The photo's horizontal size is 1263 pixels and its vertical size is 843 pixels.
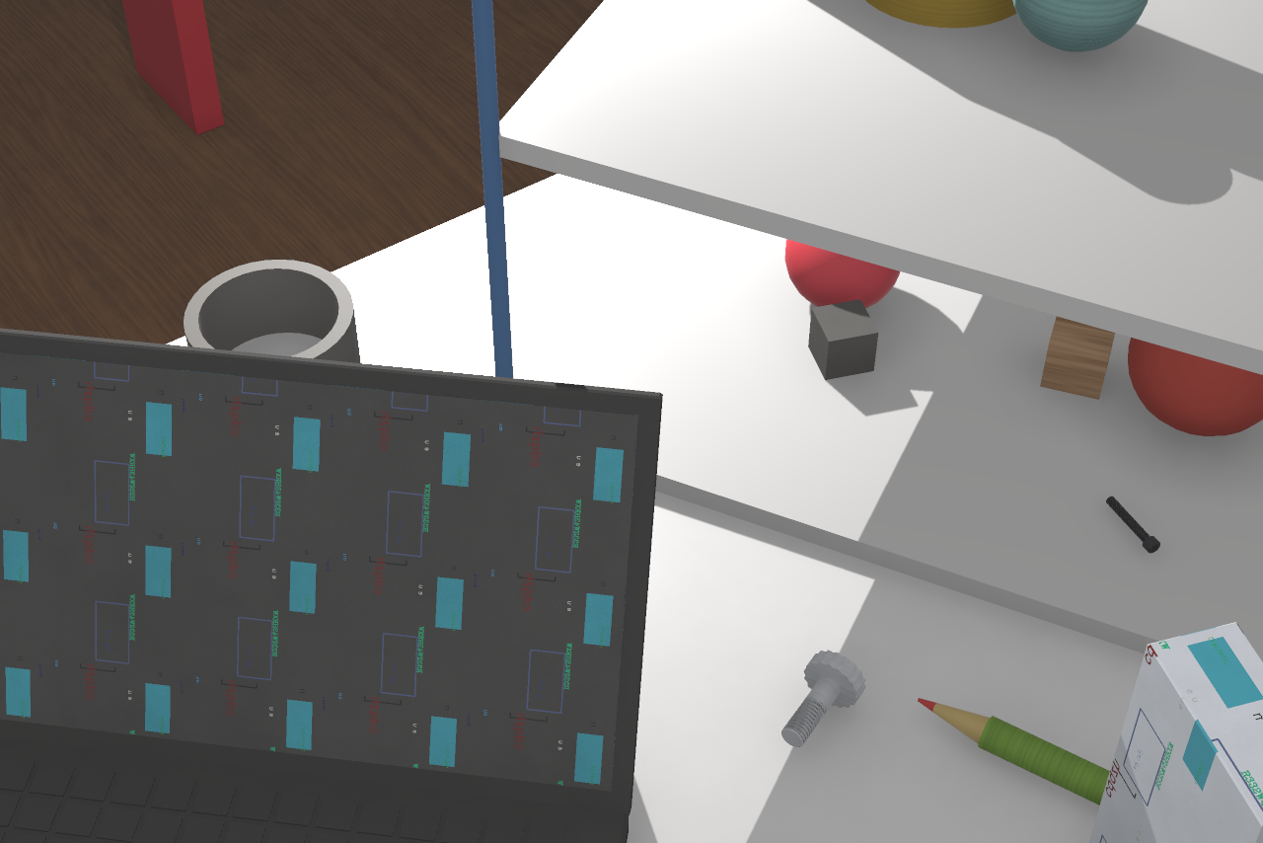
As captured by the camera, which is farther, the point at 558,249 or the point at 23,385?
the point at 558,249

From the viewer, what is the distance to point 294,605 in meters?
0.872

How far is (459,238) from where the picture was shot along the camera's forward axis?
118.8 centimetres

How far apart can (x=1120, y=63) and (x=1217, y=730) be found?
0.375m

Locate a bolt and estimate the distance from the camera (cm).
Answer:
(826, 692), 91.7 cm

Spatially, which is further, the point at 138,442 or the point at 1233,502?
the point at 1233,502

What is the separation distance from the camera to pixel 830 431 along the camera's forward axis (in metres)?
1.051

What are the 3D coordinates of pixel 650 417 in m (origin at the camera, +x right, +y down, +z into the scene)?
(0.008, -0.002, 0.830)

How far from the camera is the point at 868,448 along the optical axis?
104.2 cm

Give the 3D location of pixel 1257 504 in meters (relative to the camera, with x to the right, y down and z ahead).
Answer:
(0.324, 0.043, 1.014)

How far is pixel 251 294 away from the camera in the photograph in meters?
1.101

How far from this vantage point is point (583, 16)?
298.5 centimetres

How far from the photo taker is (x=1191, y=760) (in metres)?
0.738

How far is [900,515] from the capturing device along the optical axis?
1.008 metres

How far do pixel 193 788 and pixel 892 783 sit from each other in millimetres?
320

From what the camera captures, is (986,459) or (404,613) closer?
(404,613)

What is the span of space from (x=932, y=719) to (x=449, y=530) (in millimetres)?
254

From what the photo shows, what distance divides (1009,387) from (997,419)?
0.027 metres
